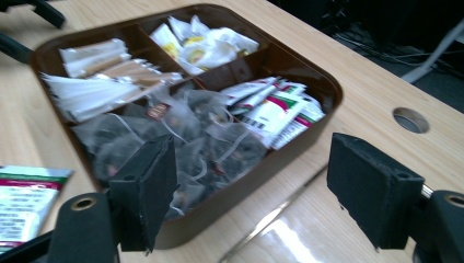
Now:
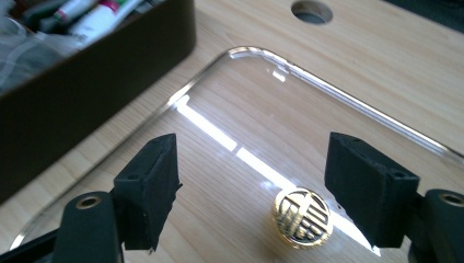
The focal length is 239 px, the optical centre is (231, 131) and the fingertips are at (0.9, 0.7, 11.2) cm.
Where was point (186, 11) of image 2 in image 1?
[330, 117]
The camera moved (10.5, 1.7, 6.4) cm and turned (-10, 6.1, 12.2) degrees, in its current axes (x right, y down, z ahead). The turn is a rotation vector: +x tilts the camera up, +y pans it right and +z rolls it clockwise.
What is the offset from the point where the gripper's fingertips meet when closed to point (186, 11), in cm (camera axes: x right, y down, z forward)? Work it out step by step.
In image 1: (330, 117)
Lens distortion: small
Without the rotation = (330, 117) rotated by (10, -6.1, -12.2) degrees = (295, 58)
Parallax in x = 295 - 186 = 109 px
Pixels from centre = 295 - 231 = 64 px
Depth = (focal length · move right - pixels from centre · move ahead) / parallax = (239 · 10.5 - 64 · 6.4) / 109 = (2509.5 - 409.6) / 109 = 2099.9 / 109 = 19.3 cm
Right of the camera = (x - centre x) · depth / focal length = (186 - 231) · 19.3 / 239 = -3.6 cm
Down from the camera = (y - centre y) · depth / focal length = (11 - 131) · 19.3 / 239 = -9.7 cm
Offset = (right, down, depth) - fingertips = (-3.6, -9.7, 19.3) - (0.9, 0.7, 11.2) = (-4.5, -10.4, 8.1) cm
Between the fingers? no
